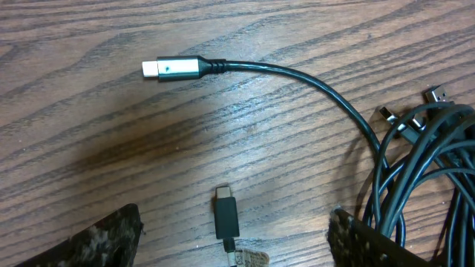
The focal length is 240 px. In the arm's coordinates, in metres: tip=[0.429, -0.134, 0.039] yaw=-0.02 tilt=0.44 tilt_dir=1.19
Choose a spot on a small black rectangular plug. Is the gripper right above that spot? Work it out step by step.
Small black rectangular plug: at (225, 215)
Going straight down, the gripper lands at: (224, 190)
Gap right in the image ≈ 0.000 m
Gap up in the image ≈ -0.012 m
Image right, in the arm's axes = (cos(yaw), sin(yaw)) = (cos(-0.02), sin(-0.02)) = (1.000, -0.020)
Image up, in the arm's axes = (-sin(yaw), cos(yaw)) = (0.020, 1.000)
Move = gap right × image right + gap up × image up = 0.000 × (1.000, -0.020) + (-0.012) × (0.020, 1.000) = (0.000, -0.012) m
Goal = tip + move = (0.429, -0.134) + (0.000, -0.012) = (0.429, -0.146) m
Distance to move = √(0.000² + (-0.012)²) = 0.012 m
Lined up (within 0.02 m)? 0.012 < 0.02, so yes
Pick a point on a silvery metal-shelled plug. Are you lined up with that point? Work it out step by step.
Silvery metal-shelled plug: at (172, 68)
Going straight down, the gripper lands at: (224, 190)
Gap right in the image ≈ -0.028 m
Gap up in the image ≈ 0.065 m
Image right, in the arm's axes = (cos(yaw), sin(yaw)) = (cos(-0.02), sin(-0.02)) = (1.000, -0.020)
Image up, in the arm's axes = (-sin(yaw), cos(yaw)) = (0.020, 1.000)
Move = gap right × image right + gap up × image up = -0.028 × (1.000, -0.020) + 0.065 × (0.020, 1.000) = (-0.027, 0.066) m
Goal = tip + move = (0.429, -0.134) + (-0.027, 0.066) = (0.402, -0.068) m
Distance to move = √((-0.027)² + 0.066²) = 0.071 m
Lined up (within 0.02 m)? 0.071 ≥ 0.02, so no
